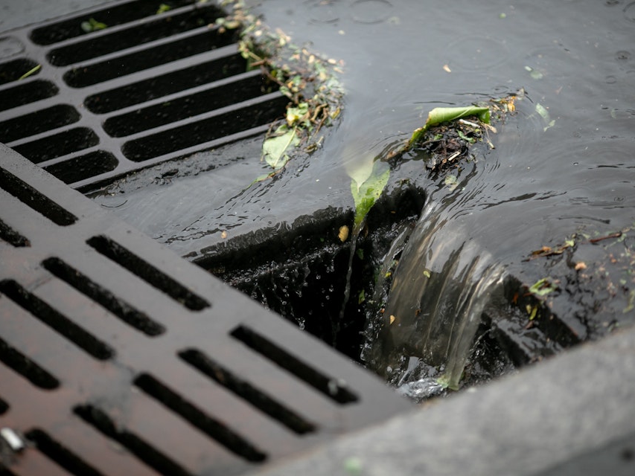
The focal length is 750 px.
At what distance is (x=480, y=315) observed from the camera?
7.75 ft

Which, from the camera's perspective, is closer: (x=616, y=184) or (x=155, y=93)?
(x=616, y=184)

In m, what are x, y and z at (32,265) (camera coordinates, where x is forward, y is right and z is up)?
(2.17, -0.82, -0.08)

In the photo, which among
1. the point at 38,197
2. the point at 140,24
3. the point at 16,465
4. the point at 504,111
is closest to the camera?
the point at 16,465

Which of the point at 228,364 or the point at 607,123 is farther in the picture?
the point at 607,123

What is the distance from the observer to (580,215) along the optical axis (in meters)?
2.42

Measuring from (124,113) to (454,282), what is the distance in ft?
5.31

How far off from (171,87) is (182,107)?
18 cm

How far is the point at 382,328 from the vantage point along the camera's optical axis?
2.73 m

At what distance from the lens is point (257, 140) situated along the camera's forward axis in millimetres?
3027

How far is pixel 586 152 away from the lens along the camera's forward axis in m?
2.71

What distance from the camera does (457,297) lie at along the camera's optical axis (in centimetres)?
247

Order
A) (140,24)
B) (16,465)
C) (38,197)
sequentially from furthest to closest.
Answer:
(140,24)
(38,197)
(16,465)

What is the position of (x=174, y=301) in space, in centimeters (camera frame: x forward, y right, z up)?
(196, -37, -17)

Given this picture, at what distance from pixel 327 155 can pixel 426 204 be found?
0.46 metres

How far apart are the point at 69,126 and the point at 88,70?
17.1 inches

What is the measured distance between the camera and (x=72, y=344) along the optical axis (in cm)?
191

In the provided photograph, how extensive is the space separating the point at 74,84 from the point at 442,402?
8.51 ft

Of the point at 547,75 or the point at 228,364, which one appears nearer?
the point at 228,364

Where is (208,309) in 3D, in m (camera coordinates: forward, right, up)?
(1.90, -0.28, -0.18)

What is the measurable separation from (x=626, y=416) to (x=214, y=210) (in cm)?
169

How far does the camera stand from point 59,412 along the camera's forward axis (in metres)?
1.75

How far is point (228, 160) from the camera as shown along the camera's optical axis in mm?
2964
